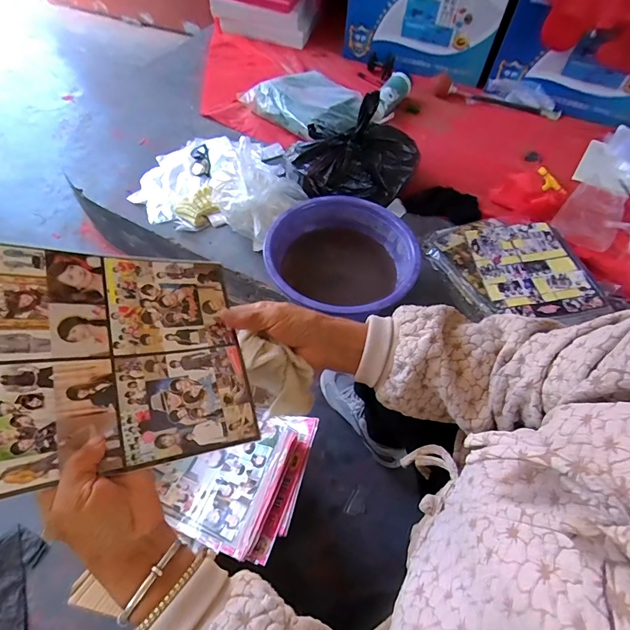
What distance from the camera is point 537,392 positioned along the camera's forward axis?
319mm

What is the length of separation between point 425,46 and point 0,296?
1.442 metres

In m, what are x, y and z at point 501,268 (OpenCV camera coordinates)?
(0.390, -0.095, 0.846)

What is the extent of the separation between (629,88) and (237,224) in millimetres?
1300

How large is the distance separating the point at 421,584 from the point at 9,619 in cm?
75.8

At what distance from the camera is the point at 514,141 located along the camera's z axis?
1.172 m

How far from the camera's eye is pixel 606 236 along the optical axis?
0.951 meters

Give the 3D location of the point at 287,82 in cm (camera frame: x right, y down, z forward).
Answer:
(-7.8, -64.2, 111.9)

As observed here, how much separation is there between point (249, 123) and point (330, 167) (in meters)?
0.391

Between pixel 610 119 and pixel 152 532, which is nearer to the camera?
pixel 152 532

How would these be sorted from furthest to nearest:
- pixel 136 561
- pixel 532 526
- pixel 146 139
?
1. pixel 146 139
2. pixel 136 561
3. pixel 532 526

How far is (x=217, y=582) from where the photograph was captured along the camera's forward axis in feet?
0.924

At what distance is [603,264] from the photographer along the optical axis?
0.901 metres

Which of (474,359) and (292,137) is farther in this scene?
(292,137)

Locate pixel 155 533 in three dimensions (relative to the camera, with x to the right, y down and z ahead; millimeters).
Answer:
(-117, 160, 275)

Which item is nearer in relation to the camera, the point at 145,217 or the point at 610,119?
the point at 145,217

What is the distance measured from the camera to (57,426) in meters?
0.279

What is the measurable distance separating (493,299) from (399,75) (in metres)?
0.816

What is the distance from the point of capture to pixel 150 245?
3.079 ft

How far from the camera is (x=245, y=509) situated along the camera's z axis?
1.757ft

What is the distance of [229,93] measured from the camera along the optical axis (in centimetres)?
131.4

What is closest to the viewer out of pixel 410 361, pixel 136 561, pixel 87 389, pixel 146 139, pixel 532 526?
pixel 532 526

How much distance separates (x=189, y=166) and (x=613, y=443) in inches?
40.83
